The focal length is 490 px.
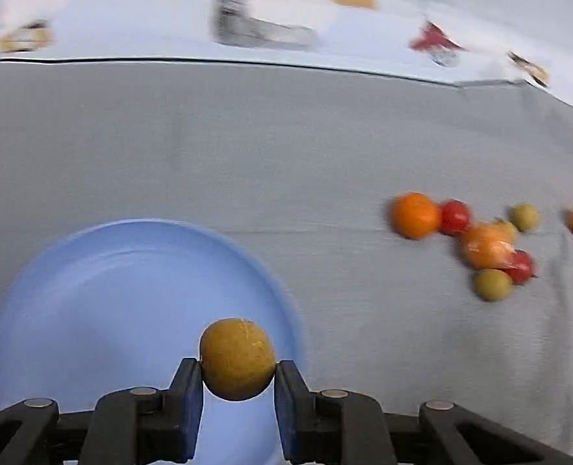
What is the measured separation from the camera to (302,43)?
1.660 ft

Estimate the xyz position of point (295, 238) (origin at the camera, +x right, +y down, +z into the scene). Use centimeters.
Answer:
(0.7, 0.4, 36.8)

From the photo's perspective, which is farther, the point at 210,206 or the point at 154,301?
the point at 210,206

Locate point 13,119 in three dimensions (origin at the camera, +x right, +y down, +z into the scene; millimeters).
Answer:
(-244, -106, 378)

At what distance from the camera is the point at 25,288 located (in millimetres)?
274

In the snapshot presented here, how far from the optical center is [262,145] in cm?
41.4

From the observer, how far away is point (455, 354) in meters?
0.335

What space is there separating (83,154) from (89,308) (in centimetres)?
14.6

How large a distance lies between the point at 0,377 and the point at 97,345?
0.066 metres

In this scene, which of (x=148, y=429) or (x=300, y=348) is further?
(x=300, y=348)

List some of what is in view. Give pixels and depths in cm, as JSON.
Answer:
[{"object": "grey sheet", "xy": [138, 145], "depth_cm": 38.8}]

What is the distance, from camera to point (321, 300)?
0.342m

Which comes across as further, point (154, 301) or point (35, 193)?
point (35, 193)

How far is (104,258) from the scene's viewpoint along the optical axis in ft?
1.016

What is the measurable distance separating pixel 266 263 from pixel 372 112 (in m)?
0.209

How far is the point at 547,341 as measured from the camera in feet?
1.155

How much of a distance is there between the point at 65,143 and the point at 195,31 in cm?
20.4

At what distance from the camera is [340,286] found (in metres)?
0.352
